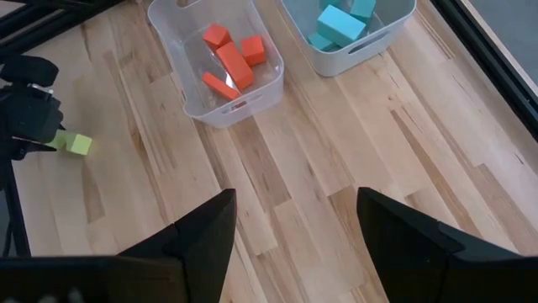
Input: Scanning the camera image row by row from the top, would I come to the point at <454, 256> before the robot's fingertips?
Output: no
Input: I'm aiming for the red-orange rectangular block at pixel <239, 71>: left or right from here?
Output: left
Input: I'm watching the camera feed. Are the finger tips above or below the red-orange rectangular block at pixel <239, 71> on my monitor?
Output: below
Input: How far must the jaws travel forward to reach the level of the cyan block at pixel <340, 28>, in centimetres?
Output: 31.4 cm
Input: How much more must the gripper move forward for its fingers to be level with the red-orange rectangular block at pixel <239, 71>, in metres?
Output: 0.318 m
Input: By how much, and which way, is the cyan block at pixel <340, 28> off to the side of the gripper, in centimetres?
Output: right by 8.0 cm
